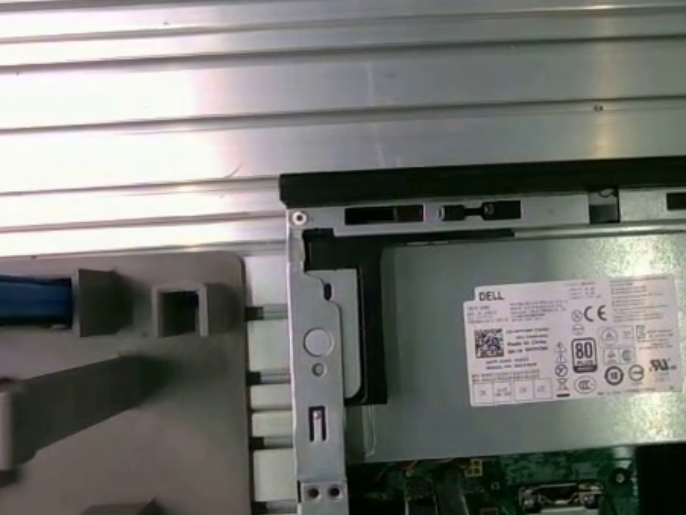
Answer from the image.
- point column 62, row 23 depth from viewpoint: 39 cm
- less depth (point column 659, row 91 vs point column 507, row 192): point column 507, row 192
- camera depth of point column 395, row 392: 21 cm
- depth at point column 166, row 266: 38 cm
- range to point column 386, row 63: 38 cm
